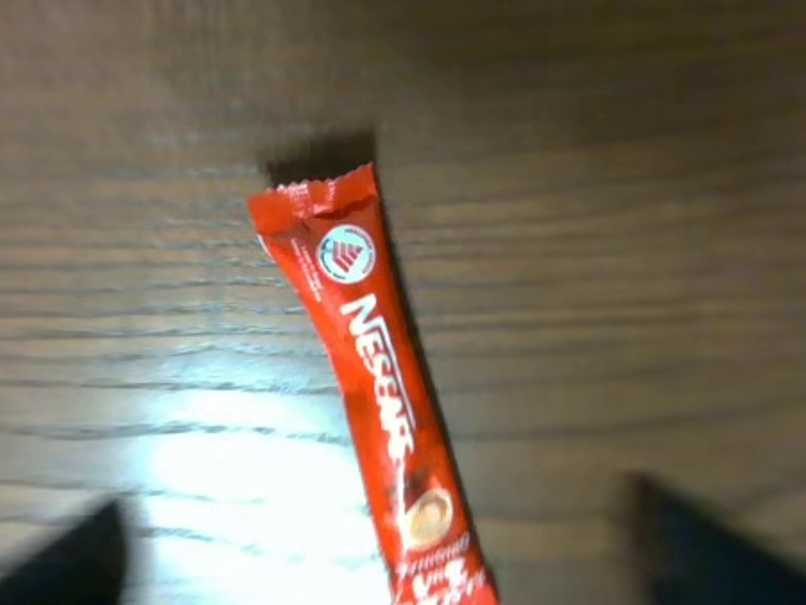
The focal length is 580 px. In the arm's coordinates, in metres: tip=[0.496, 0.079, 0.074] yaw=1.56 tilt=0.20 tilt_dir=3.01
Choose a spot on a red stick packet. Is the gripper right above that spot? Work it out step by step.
Red stick packet: pixel (321, 230)
Going straight down, the gripper lands at: (356, 391)
Gap right in the picture ≈ -0.009 m
Gap up in the picture ≈ 0.045 m
Picture right, in the arm's axes = (cos(yaw), sin(yaw)) = (cos(1.56), sin(1.56)) = (0.011, 1.000)
Picture up, in the arm's axes = (-sin(yaw), cos(yaw)) = (-1.000, 0.011)
Move = gap right · picture right + gap up · picture up = -0.009 · (0.011, 1.000) + 0.045 · (-1.000, 0.011) = (-0.045, -0.009) m
New position = tip + move = (0.496, 0.079) + (-0.045, -0.009) = (0.451, 0.070) m
Distance to move = √((-0.045)² + (-0.009)²) = 0.046 m
Lined up (within 0.02 m)? 0.046 ≥ 0.02, so no
